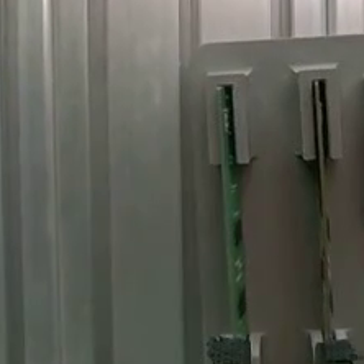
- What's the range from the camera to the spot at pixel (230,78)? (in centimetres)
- 24.7cm.
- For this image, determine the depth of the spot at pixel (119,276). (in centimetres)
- 29.1cm.
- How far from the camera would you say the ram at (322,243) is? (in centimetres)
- 26.6cm.
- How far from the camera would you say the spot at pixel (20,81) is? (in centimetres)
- 28.9cm.
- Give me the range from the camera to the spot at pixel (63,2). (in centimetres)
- 28.3cm.
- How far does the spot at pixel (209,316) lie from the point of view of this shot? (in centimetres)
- 28.5cm.
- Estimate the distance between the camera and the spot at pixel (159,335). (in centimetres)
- 29.1cm.
